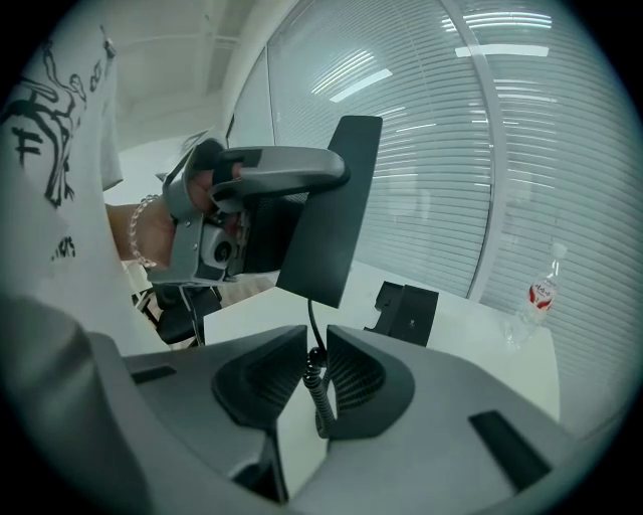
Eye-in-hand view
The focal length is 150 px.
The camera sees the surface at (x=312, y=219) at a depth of 12.0 cm.
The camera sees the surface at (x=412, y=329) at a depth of 22.3 cm.
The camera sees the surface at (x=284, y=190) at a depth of 12.4 cm.
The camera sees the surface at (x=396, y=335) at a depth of 22.7 cm.
